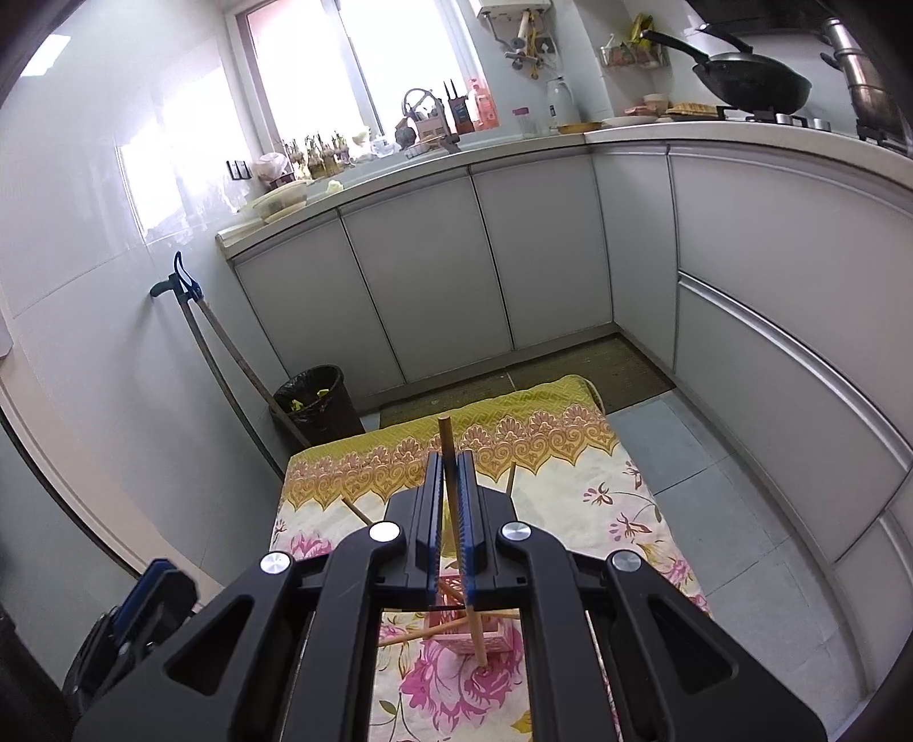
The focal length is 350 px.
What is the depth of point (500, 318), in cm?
116.5
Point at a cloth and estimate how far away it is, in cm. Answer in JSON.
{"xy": [628, 496], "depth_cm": 42.1}
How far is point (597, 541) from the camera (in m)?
0.39
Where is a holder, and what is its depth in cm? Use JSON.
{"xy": [497, 638], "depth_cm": 26.8}
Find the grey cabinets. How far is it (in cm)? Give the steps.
Pixel: (484, 262)
Edge pixels: (372, 298), (492, 261)
Size in pixels = √((492 - 372)² + (298 - 261)²) = 126 px
Actual size ≈ 39.3 cm
Distance from the camera = focal length × actual size / size in pixels = 350 × 39.3 / 126 = 109.2 cm
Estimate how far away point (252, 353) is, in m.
0.98
